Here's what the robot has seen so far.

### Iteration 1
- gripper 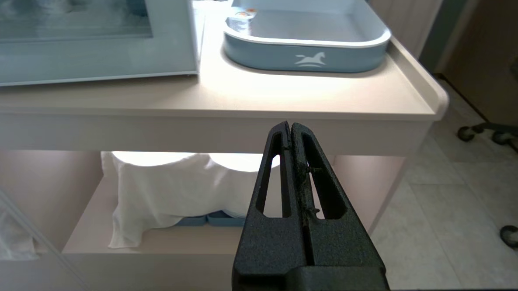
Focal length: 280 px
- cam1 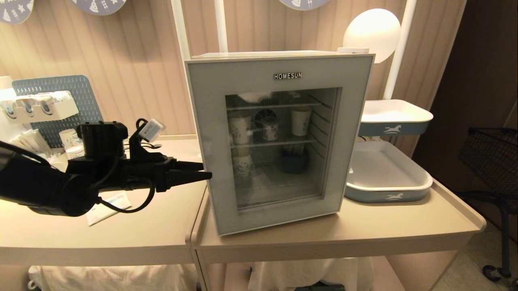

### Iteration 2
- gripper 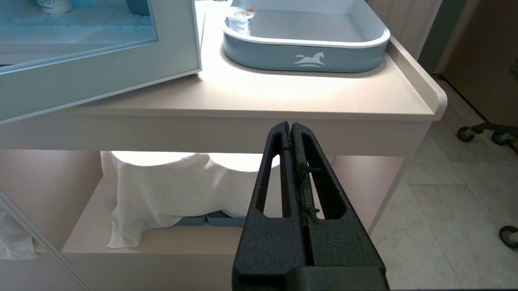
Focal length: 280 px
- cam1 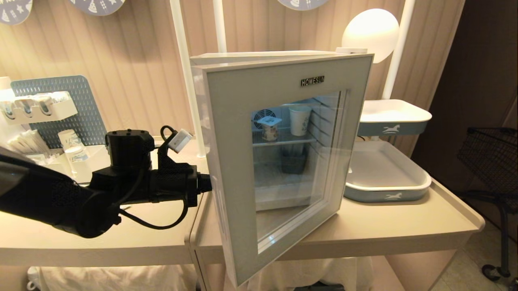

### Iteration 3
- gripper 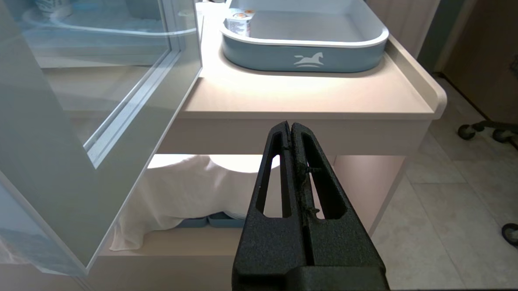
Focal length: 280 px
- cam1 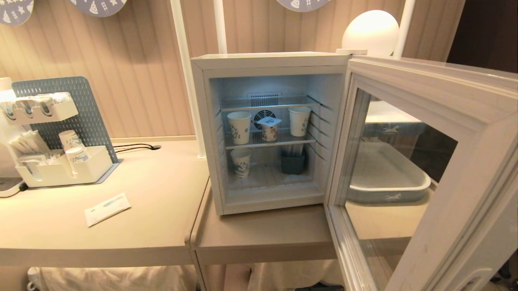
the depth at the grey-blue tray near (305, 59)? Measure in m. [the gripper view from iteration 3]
Its depth is about 0.519 m.
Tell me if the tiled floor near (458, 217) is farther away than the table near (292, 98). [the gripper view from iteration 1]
yes
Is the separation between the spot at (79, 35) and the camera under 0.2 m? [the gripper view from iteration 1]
no
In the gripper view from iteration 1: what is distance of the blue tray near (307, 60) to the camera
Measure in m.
The blue tray near (307, 60) sits about 0.521 m away.
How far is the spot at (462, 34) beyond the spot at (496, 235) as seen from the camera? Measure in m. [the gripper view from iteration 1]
Roughly 0.777 m farther from the camera.
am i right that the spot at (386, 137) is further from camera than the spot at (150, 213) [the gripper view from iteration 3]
no
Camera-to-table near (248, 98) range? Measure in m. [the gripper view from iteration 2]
Maybe 0.463 m.
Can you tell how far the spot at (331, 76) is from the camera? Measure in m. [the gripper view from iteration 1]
Maybe 0.520 m.
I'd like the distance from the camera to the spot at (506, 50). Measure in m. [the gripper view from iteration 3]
About 1.731 m from the camera.
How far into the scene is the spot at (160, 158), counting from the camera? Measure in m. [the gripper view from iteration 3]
It's about 0.702 m away.
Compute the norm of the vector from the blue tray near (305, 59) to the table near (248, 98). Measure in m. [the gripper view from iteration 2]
I get 0.143 m.
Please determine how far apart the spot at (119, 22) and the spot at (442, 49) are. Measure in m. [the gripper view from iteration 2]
2.428 m
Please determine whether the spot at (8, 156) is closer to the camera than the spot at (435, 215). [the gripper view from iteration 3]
yes
